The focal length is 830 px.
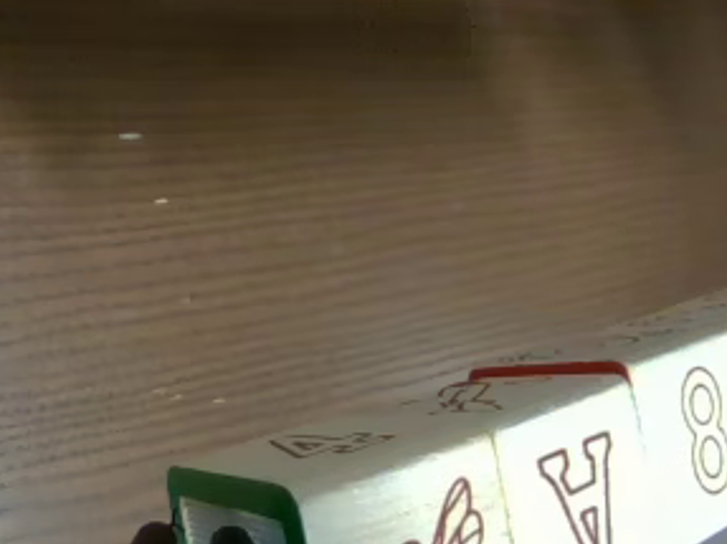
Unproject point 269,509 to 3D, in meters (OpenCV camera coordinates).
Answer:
(-0.010, 0.026, 0.090)

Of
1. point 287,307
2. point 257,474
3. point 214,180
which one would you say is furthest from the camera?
point 287,307

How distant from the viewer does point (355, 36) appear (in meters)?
0.223

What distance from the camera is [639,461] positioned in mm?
133

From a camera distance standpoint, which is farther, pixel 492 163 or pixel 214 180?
pixel 492 163

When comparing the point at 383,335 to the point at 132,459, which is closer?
the point at 132,459

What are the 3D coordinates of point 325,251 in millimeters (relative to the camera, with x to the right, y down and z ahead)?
(-11, -6, 233)

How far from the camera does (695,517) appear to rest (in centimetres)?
14.2

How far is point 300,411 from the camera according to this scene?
241mm

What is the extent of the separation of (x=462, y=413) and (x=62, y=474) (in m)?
0.113

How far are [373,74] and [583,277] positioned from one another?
138 mm

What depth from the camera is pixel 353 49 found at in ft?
0.732

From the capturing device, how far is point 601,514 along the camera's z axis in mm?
125

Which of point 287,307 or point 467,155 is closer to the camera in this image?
point 287,307

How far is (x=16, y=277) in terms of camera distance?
0.170 m

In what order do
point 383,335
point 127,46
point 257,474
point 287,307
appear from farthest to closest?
1. point 383,335
2. point 287,307
3. point 127,46
4. point 257,474

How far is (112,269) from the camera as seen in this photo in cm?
18.6

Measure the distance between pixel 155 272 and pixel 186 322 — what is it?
0.017 meters

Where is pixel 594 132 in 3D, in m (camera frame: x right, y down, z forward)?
(0.079, -0.049, 0.311)

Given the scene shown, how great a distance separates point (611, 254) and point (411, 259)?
0.113 m

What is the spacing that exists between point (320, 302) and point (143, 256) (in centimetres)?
6.1

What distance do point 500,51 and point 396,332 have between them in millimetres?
92

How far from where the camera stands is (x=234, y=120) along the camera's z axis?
20.1 centimetres
